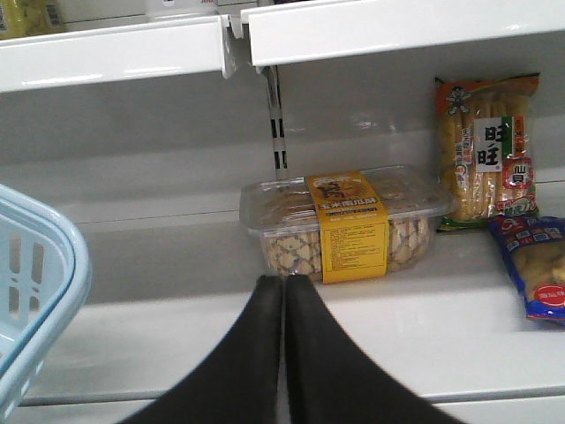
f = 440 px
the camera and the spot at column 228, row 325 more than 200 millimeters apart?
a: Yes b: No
a
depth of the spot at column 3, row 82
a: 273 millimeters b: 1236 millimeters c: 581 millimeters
a
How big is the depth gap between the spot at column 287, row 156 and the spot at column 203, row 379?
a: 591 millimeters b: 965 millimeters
a
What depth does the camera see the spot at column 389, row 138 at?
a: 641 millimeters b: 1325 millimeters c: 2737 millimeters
a
